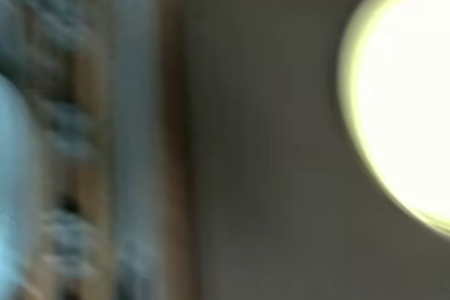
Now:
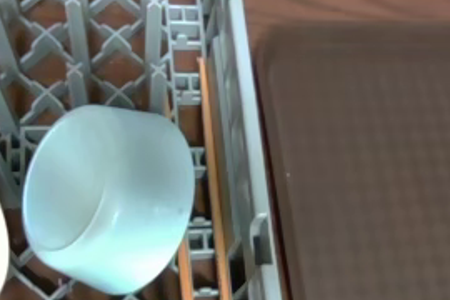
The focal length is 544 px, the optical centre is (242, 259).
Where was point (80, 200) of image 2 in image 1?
out of view
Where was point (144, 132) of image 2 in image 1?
out of view
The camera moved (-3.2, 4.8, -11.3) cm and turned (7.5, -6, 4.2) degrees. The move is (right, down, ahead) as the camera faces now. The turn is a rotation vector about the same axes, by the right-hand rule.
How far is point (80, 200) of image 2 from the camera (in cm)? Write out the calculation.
In image 1: out of view, so can't triangulate
Depth ≈ 30.3 cm
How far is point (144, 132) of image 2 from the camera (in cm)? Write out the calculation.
In image 1: out of view, so can't triangulate
Depth ≈ 31.1 cm
